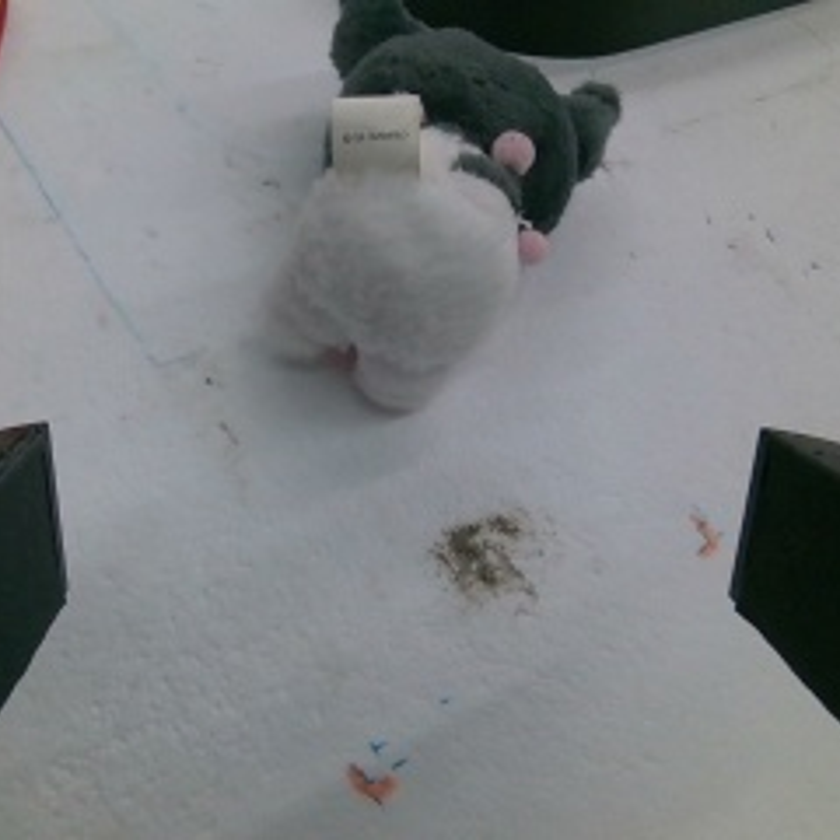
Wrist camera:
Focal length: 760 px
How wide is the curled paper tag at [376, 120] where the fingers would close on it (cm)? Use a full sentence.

The true width of the curled paper tag at [376, 120] is 1.6 centimeters.

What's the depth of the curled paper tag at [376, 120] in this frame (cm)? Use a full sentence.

Along the camera's viewing axis, the curled paper tag at [376, 120] is 14.8 centimeters out.

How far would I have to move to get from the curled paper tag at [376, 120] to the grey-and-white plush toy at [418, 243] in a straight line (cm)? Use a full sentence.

A straight line from the curled paper tag at [376, 120] to the grey-and-white plush toy at [418, 243] would be 2.6 centimeters long.

